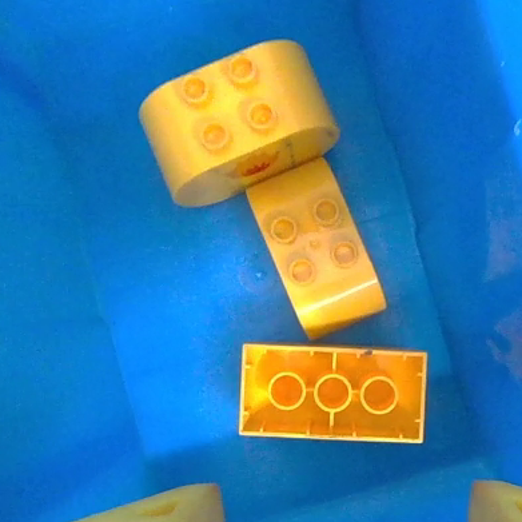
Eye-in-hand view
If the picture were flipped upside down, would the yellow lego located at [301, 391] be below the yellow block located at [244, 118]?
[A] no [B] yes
A
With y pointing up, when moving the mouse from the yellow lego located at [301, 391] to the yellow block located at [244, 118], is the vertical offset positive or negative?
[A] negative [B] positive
B
